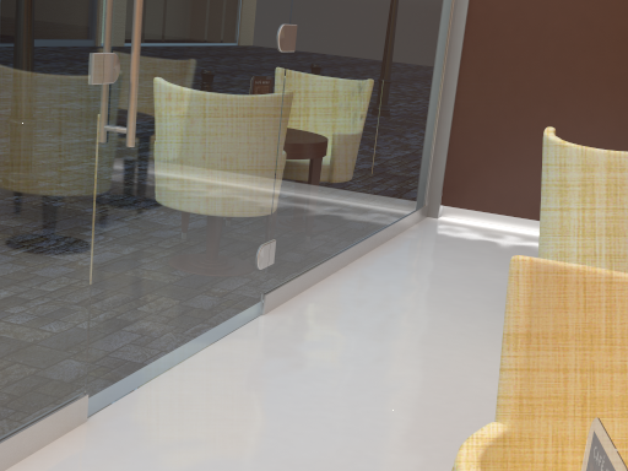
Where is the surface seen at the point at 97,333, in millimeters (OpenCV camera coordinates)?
(-746, 335, 3708)

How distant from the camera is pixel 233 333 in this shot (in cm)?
490

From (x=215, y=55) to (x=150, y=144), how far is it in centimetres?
58

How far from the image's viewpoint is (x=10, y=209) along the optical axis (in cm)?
311

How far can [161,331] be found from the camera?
4192mm

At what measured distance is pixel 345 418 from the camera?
13.1ft

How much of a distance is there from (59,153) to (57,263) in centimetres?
34

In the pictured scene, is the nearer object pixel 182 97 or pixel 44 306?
pixel 44 306

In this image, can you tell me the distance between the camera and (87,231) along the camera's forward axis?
3541 mm

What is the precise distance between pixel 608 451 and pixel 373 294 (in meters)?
4.59

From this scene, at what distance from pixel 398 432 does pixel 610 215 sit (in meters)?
1.50

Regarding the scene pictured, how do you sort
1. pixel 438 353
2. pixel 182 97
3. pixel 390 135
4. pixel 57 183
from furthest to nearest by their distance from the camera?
pixel 390 135
pixel 438 353
pixel 182 97
pixel 57 183

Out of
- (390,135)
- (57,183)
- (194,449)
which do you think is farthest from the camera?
(390,135)

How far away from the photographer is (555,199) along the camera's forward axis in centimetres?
495

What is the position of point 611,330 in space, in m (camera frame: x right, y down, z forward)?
(0.62, 0.20, 2.28)

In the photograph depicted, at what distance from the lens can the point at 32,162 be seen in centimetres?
318

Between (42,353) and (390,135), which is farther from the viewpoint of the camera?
(390,135)

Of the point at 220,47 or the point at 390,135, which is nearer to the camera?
the point at 220,47

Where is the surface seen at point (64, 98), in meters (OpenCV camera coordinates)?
(-0.75, -0.41, 3.29)

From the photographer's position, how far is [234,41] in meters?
4.41

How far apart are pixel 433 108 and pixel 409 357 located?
11.2 feet

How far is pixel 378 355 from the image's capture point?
15.8 ft

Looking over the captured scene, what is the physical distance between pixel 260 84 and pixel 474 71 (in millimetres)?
3611
